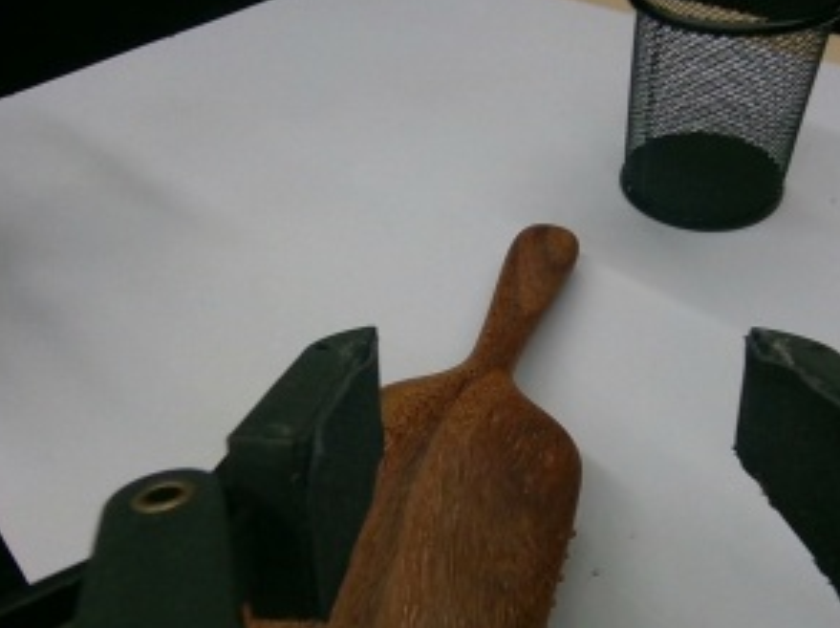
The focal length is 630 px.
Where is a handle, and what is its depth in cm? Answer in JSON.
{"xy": [540, 262], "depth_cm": 25.6}
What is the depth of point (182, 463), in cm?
22.9
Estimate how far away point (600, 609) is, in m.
0.185
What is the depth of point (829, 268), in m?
0.278
